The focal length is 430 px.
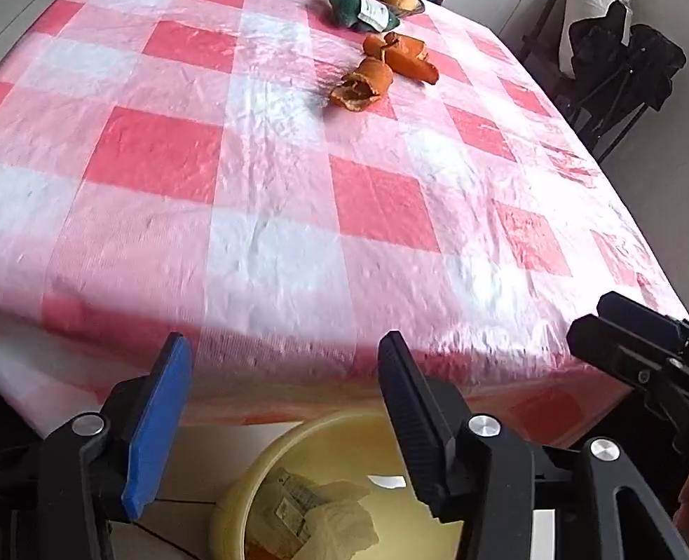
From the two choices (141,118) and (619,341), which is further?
(141,118)

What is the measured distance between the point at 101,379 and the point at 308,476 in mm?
354

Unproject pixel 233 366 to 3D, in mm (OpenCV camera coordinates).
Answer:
(-39, 32, 149)

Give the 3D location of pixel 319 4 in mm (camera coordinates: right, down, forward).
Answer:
(-15, -253, 341)

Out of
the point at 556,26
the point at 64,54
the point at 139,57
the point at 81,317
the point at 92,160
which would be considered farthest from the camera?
the point at 556,26

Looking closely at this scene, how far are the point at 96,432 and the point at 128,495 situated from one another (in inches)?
0.61

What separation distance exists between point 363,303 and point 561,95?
137.3 centimetres

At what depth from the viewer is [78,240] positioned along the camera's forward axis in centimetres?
13.0

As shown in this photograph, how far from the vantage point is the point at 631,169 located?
1.170m

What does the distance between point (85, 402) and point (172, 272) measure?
15.5 centimetres

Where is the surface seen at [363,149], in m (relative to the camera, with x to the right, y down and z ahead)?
(0.012, -0.072, 0.233)

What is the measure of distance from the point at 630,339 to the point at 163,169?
0.201 m

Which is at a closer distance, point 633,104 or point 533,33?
point 633,104

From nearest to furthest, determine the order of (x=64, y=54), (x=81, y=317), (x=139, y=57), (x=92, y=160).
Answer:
(x=81, y=317) → (x=92, y=160) → (x=64, y=54) → (x=139, y=57)

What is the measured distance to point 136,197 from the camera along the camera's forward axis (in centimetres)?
15.0

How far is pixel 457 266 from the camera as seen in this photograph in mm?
209

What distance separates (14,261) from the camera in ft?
0.374

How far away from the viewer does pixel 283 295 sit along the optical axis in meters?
0.157

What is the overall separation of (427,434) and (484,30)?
23.48 inches

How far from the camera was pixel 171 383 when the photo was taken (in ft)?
0.323

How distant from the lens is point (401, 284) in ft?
0.613

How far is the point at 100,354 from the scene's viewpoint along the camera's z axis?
148 millimetres

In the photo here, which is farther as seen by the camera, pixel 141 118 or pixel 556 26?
pixel 556 26
